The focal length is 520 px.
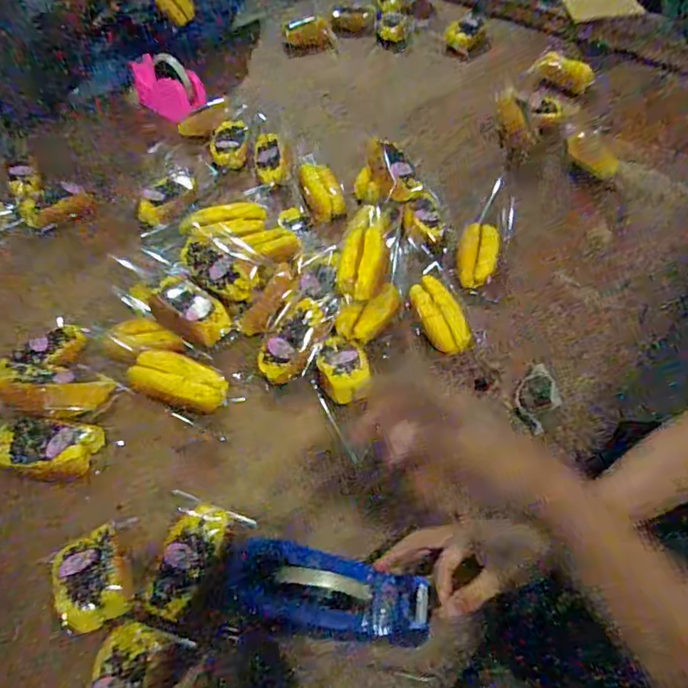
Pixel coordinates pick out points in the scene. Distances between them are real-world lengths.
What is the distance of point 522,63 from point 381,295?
0.86 metres

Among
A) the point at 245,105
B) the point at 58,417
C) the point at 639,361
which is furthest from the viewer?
the point at 245,105

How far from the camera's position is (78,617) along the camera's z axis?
50.5 centimetres

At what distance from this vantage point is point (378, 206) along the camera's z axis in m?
0.86

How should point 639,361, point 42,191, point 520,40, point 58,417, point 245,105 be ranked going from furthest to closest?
point 520,40 > point 245,105 > point 42,191 > point 639,361 > point 58,417

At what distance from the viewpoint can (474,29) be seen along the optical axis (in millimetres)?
1298

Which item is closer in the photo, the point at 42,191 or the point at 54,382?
the point at 54,382

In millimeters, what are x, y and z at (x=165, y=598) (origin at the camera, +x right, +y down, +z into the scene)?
(-185, 263, 535)

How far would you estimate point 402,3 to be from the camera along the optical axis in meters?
1.36

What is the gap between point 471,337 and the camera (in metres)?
0.73

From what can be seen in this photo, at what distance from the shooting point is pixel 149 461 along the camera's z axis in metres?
0.67

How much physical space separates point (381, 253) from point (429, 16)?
0.96 meters

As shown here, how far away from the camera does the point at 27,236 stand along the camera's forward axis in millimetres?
882

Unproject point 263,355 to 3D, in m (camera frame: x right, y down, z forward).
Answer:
(-0.109, 0.016, 0.700)

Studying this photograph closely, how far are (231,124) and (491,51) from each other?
0.69 metres

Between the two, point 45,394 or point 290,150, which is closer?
point 45,394

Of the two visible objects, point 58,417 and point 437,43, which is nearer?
point 58,417

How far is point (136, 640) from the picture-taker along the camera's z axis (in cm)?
51.9

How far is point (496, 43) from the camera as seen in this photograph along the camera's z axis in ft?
4.19

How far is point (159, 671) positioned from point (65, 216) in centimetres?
75.6

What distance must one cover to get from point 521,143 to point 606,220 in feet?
0.70

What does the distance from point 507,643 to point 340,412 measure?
1.110 feet

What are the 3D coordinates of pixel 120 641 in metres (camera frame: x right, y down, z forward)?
(-0.222, 0.295, 0.513)
